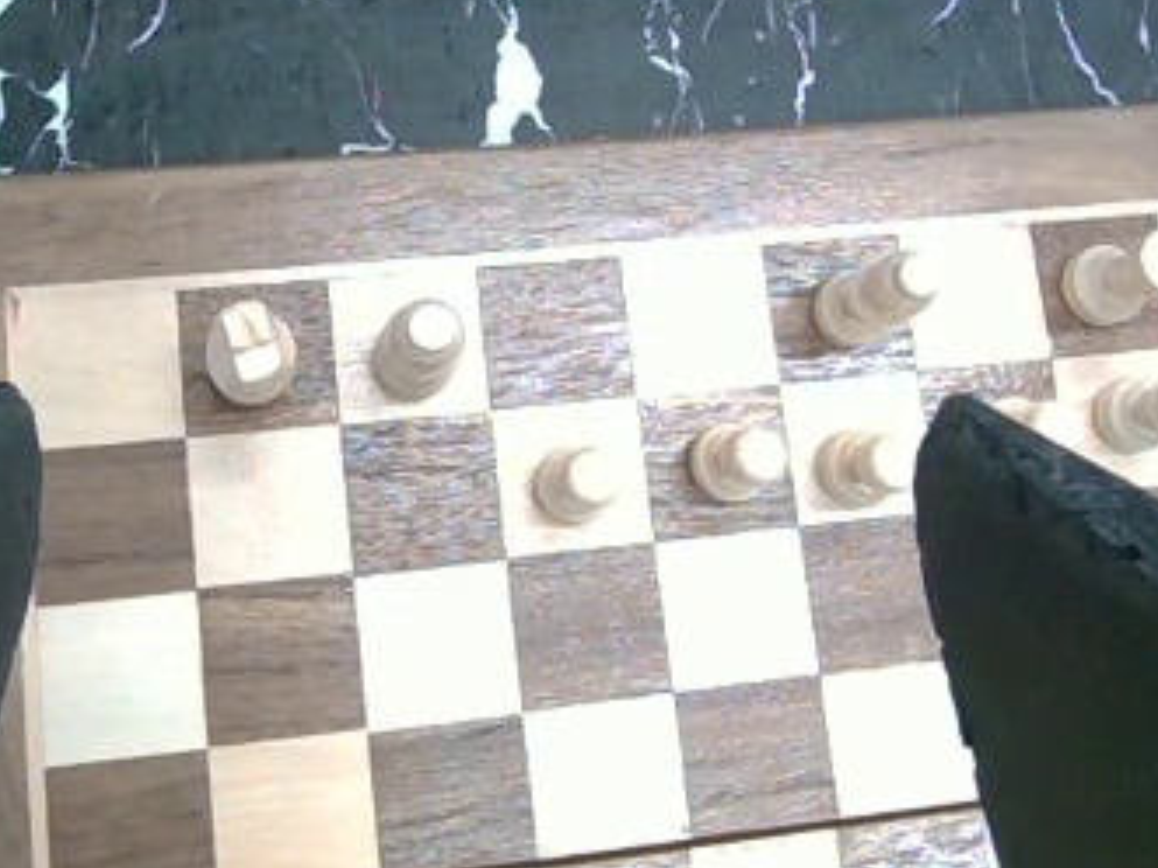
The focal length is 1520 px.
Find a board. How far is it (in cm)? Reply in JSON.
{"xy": [376, 684], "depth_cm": 29.5}
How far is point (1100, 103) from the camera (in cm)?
36.6
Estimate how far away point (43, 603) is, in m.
0.29
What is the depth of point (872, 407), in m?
0.32
